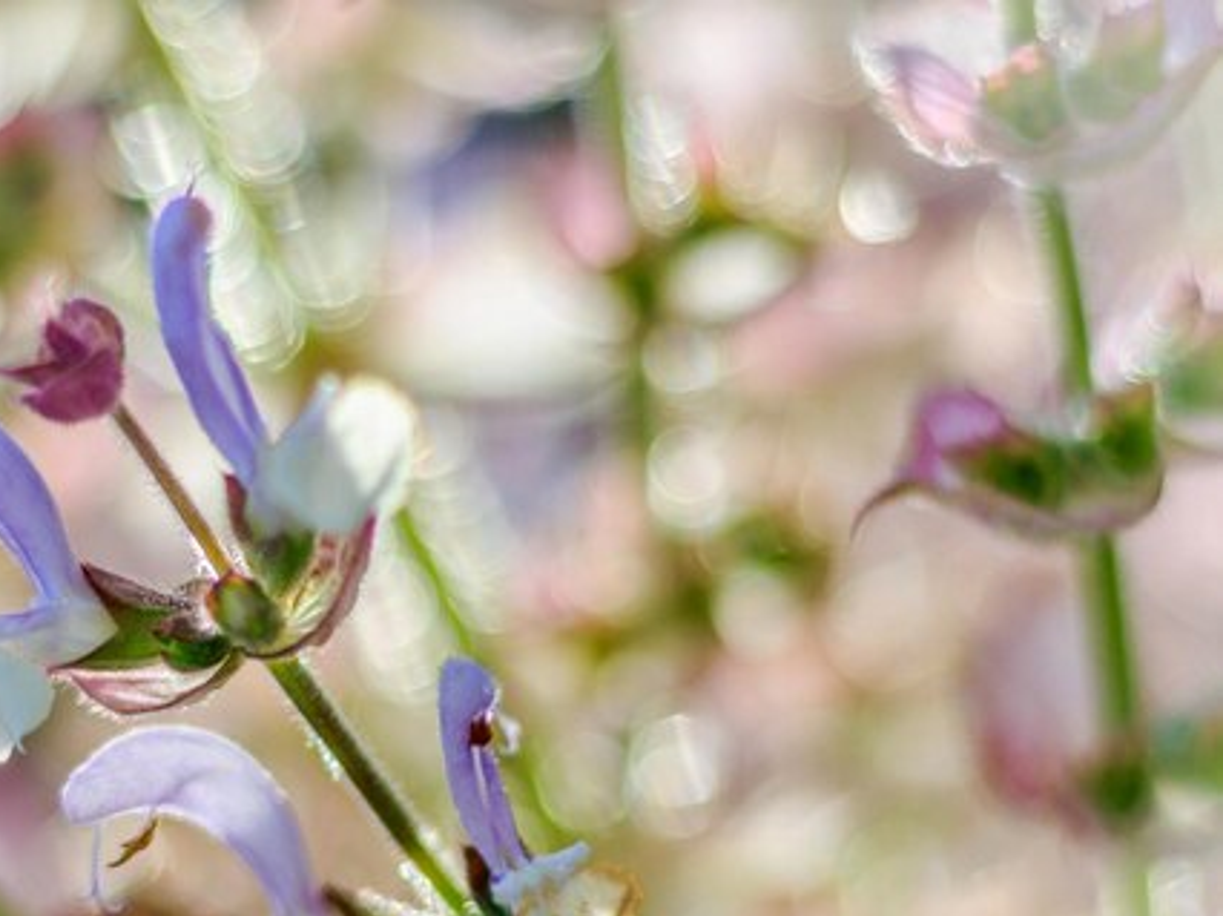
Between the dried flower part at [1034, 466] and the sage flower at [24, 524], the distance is 6.3 cm.
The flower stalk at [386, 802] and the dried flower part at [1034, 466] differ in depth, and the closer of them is the flower stalk.
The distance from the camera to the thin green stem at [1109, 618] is 25.1 cm.
